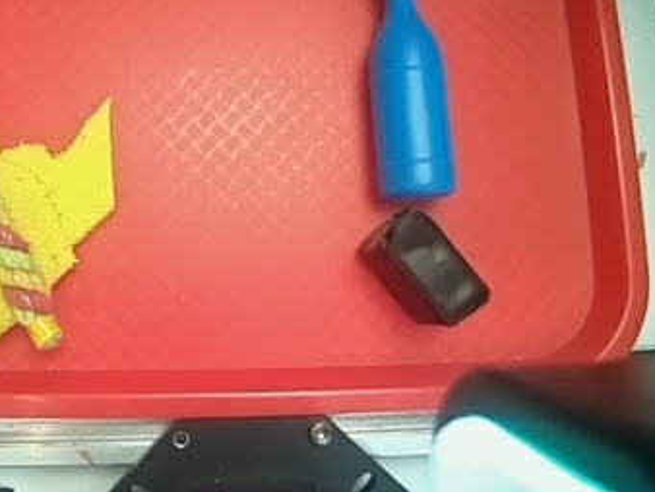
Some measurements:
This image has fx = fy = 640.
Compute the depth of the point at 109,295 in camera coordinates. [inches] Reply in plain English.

Its depth is about 10.9 inches.

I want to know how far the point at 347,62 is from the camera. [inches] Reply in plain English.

About 12.1 inches.

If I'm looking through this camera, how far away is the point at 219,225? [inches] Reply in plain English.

I'd say 11.4 inches.

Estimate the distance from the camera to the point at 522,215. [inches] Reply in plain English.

12.6 inches.

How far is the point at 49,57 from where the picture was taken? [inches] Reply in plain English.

Around 10.9 inches.

